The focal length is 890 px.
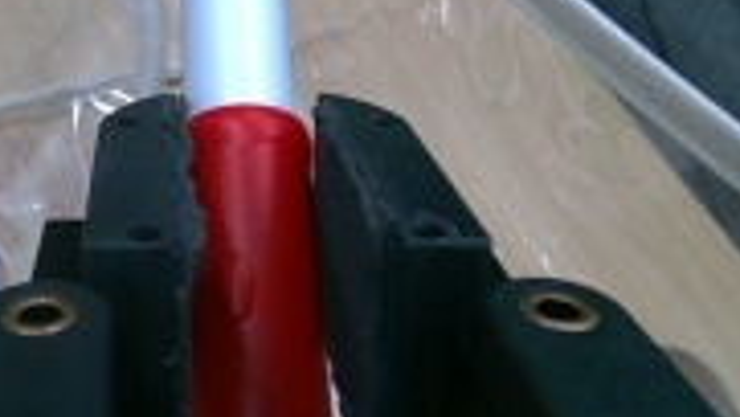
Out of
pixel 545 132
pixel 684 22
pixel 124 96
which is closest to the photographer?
pixel 124 96

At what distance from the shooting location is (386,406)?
8.1 cm

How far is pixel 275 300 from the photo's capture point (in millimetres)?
93

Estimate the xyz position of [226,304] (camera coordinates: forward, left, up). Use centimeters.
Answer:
(9.3, 1.5, -1.0)

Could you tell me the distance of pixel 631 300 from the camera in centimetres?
42.4

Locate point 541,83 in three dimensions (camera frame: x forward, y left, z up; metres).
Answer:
(0.473, -0.084, 0.064)

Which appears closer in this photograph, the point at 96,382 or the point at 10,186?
the point at 96,382

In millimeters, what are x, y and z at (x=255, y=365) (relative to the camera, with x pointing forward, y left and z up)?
(91, 12, -16)

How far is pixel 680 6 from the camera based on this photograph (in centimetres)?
171.4

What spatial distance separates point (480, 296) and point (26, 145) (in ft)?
0.987

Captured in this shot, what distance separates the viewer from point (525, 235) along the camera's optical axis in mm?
419

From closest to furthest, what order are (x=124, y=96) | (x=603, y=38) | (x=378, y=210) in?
(x=378, y=210)
(x=603, y=38)
(x=124, y=96)

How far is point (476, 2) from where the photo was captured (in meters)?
0.487

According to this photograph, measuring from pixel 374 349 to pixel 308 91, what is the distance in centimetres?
33.7

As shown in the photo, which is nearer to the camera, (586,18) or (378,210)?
(378,210)

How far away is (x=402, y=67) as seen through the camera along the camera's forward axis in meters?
0.442

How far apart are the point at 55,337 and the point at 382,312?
28 mm

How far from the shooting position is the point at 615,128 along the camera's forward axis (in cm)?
47.6

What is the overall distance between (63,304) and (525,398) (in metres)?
0.034

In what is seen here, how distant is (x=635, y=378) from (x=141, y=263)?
0.037 m

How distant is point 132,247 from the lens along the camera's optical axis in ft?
0.234

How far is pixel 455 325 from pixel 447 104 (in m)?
0.367

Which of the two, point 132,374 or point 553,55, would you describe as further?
point 553,55
